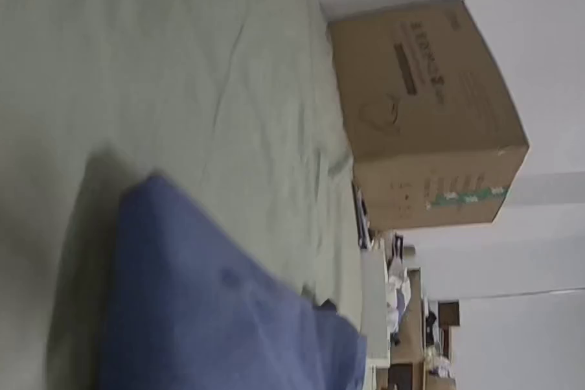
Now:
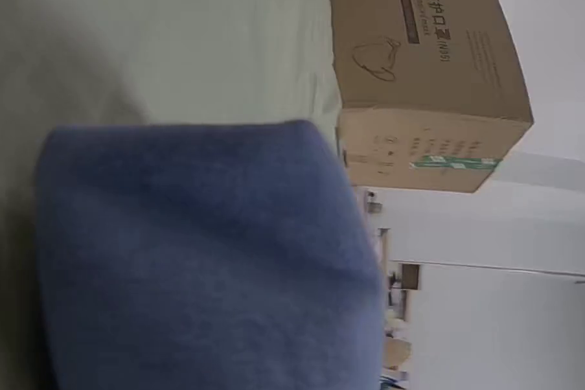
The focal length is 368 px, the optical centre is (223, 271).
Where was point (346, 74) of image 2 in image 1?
[356, 132]
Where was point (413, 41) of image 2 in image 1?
[412, 92]
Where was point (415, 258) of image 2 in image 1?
[452, 295]
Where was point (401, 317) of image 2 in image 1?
[444, 354]
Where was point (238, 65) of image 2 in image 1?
[255, 165]
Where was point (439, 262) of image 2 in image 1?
[478, 296]
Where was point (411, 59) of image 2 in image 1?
[411, 110]
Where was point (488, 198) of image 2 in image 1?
[510, 225]
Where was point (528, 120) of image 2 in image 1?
[524, 144]
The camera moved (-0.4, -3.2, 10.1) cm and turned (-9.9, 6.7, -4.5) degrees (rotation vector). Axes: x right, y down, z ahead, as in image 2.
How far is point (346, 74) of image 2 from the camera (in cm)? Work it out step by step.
In image 1: (356, 132)
Lens distortion: too large to triangulate
Depth: about 76.5 cm
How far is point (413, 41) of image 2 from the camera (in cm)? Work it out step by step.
In image 1: (412, 92)
Lens distortion: too large to triangulate
Depth: about 71.9 cm
